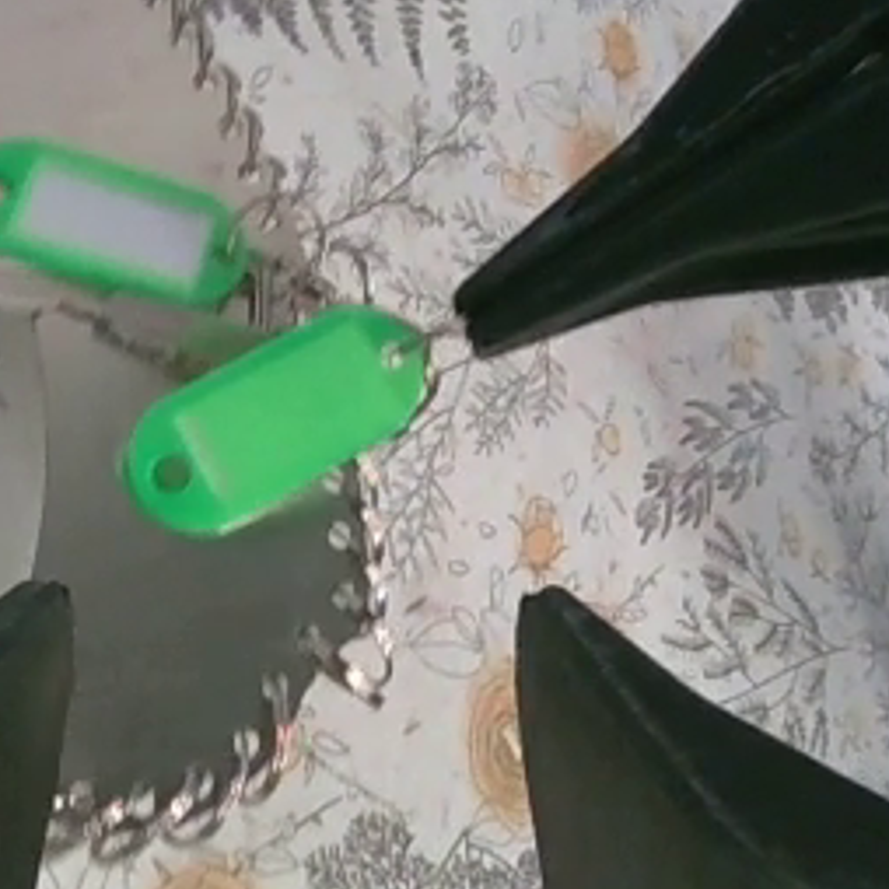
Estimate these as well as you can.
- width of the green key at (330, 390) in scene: 2.2 cm.
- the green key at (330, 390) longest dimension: 5.1 cm.
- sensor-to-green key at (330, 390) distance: 21.0 cm.
